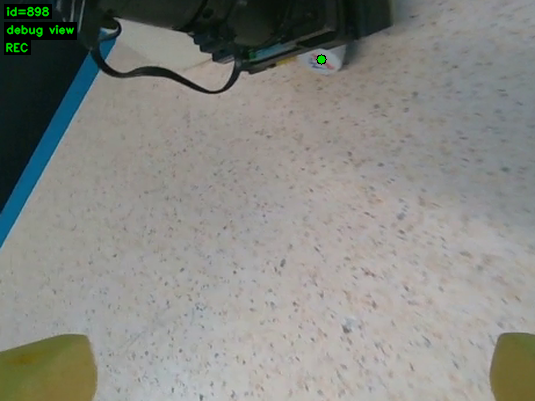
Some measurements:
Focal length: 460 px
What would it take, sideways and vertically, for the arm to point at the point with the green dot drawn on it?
right: 0.023 m; up: 0.011 m
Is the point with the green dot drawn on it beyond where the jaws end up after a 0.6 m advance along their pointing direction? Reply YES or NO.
NO
